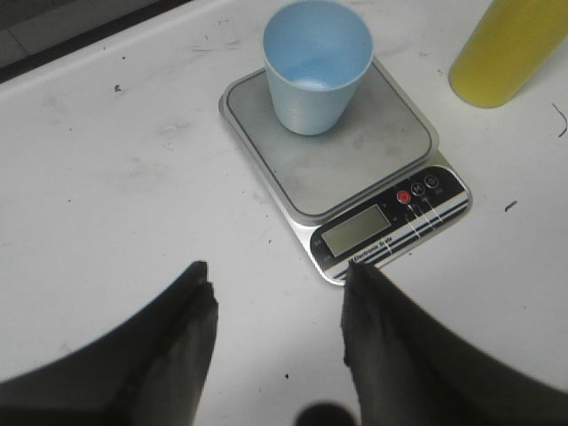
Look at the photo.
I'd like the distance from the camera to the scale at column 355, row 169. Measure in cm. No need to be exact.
roughly 35 centimeters

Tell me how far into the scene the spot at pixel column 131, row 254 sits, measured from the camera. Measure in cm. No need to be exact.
roughly 36 centimeters

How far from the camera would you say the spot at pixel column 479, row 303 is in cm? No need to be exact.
roughly 35 centimeters

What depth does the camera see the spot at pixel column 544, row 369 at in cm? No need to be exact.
roughly 33 centimeters

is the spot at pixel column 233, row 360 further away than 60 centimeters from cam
no

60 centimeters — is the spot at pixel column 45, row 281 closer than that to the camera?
yes

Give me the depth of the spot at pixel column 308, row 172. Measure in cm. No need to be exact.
roughly 35 centimeters

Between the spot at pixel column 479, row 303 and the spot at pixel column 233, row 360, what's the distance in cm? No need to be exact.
roughly 20 centimeters

